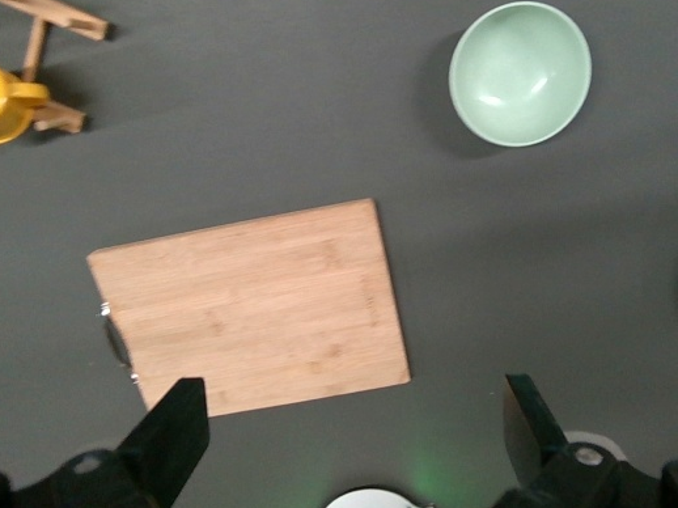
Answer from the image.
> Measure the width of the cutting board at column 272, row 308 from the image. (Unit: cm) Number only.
32.7
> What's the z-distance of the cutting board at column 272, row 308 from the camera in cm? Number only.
59.5
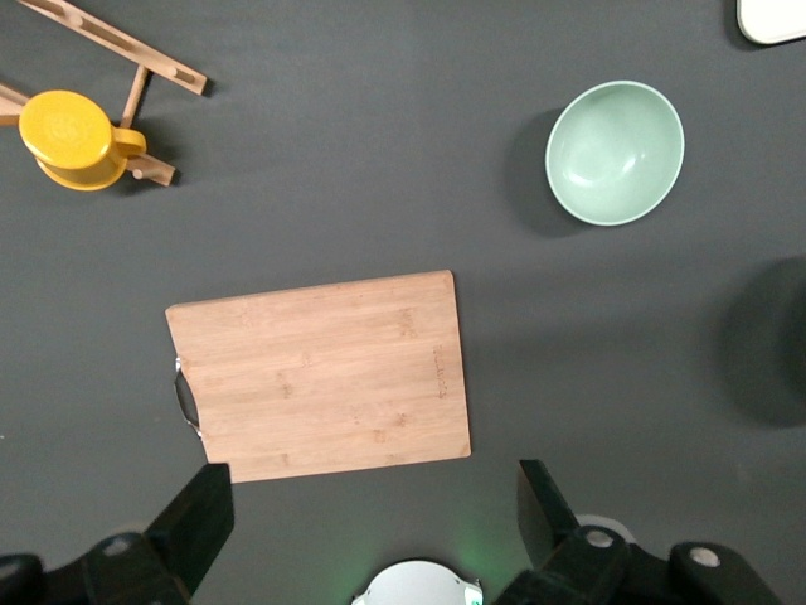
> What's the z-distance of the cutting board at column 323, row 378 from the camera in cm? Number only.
58.1
